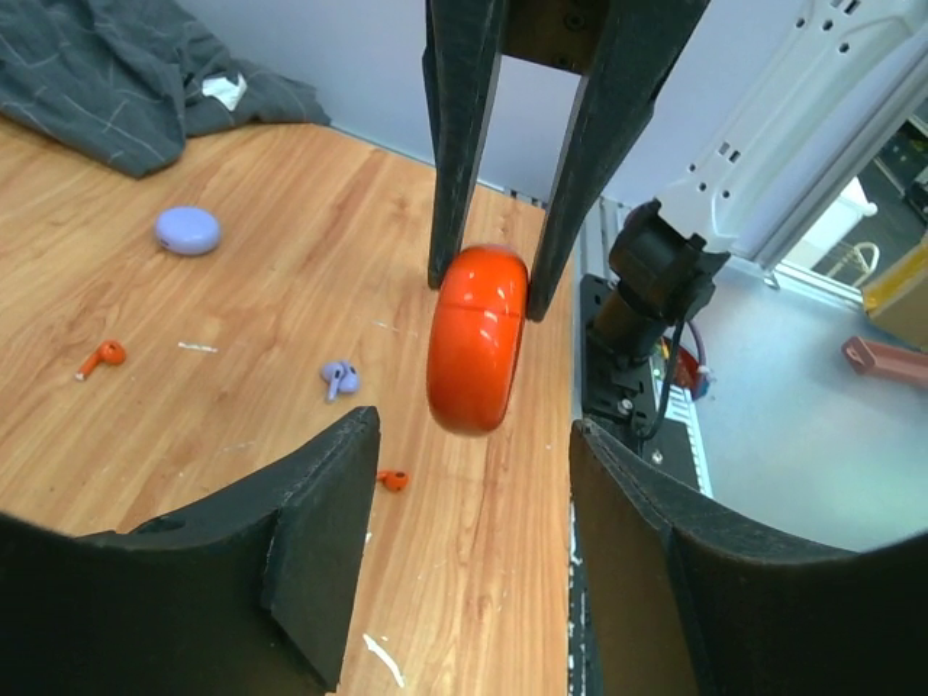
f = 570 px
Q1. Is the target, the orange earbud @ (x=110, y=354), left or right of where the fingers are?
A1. left

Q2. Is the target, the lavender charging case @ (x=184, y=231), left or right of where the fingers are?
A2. left

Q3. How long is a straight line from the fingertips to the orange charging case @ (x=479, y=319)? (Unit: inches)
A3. 1.4

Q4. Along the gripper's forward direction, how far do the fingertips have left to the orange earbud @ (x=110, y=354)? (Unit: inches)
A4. 5.9

